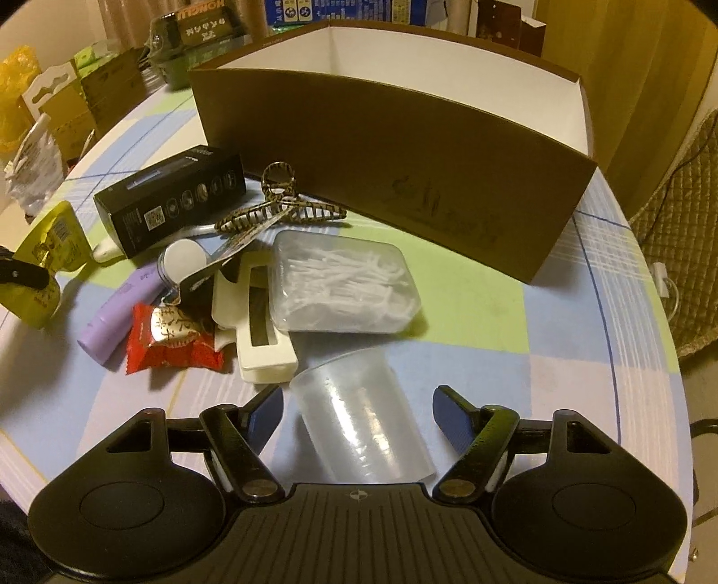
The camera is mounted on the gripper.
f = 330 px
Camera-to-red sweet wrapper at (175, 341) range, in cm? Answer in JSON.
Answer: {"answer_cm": 18.3}
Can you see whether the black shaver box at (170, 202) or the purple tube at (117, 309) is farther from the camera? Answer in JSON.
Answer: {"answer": "black shaver box"}
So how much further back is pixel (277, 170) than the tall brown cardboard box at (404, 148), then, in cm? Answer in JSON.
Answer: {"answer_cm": 7.4}
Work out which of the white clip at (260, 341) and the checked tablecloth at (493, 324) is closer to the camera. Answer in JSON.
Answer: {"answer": "white clip"}
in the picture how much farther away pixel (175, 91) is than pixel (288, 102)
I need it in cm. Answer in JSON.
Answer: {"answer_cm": 27.2}
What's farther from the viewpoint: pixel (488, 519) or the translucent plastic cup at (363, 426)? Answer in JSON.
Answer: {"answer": "translucent plastic cup at (363, 426)"}
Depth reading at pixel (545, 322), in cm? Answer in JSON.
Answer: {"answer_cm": 21.7}
